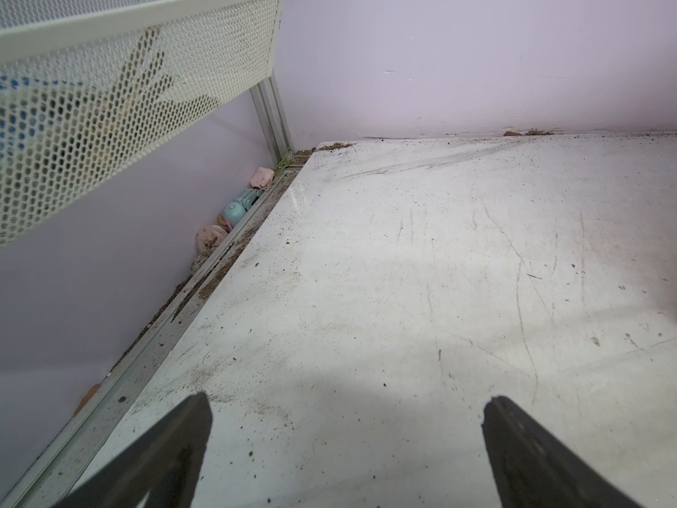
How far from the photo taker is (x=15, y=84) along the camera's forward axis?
0.10 meters

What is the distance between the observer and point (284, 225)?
32.5cm

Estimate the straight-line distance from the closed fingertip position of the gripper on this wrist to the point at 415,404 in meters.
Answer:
0.09

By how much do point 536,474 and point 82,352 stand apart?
0.34 metres

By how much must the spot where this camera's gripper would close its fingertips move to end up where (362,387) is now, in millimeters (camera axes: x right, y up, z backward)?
(12, -31, -89)

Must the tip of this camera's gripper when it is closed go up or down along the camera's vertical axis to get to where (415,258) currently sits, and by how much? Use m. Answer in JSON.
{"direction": "up", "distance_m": 0.046}

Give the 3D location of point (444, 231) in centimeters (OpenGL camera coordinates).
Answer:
(10.2, 2.0, -26.8)

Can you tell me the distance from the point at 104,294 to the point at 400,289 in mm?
274

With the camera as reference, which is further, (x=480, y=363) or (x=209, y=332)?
(x=209, y=332)

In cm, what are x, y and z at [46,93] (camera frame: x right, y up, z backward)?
(-11.2, 5.8, -11.3)

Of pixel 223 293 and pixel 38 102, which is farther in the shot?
pixel 223 293

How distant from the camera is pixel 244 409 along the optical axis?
0.626 feet

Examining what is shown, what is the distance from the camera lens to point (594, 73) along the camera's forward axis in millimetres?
302

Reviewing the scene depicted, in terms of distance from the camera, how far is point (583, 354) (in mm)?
170

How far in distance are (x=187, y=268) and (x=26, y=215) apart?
0.25m

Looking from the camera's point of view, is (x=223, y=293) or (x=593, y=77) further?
(x=593, y=77)

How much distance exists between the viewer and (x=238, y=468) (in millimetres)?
168

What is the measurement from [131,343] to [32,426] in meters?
0.08

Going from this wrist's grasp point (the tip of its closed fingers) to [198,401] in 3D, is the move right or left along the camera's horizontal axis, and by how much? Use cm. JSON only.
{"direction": "left", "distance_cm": 4.7}

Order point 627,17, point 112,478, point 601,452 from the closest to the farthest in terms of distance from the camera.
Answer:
point 112,478 → point 601,452 → point 627,17

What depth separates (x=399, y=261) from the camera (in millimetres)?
253

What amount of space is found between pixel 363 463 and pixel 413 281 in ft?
0.41

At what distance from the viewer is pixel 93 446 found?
0.21 meters

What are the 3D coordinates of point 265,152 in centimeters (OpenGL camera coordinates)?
(-12.1, 15.9, -47.8)

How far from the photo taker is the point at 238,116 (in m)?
0.41

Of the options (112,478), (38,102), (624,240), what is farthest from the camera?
(624,240)

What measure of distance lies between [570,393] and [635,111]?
1.120 feet
